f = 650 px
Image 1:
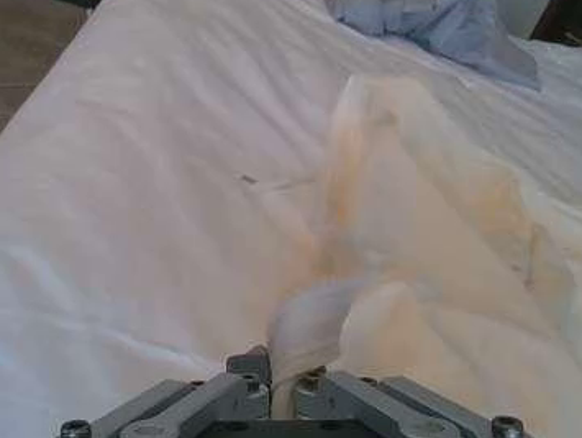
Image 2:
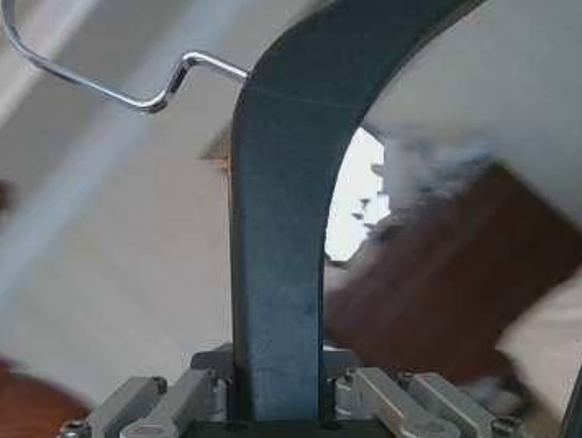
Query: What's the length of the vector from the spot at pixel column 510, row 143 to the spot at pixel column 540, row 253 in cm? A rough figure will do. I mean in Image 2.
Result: 60 cm
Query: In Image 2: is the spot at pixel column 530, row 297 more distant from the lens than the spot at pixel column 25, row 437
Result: yes
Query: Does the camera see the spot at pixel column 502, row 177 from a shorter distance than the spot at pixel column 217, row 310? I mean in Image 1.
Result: no
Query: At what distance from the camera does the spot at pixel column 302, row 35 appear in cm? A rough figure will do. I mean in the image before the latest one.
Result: 82 cm
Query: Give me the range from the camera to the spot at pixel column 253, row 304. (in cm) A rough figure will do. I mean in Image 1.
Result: 32 cm
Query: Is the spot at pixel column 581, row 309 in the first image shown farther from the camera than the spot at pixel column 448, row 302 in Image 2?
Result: no
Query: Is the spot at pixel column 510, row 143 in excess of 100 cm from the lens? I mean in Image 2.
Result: yes
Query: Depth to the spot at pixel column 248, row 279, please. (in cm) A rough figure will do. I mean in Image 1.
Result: 34 cm
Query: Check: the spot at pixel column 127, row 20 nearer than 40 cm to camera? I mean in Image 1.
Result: no
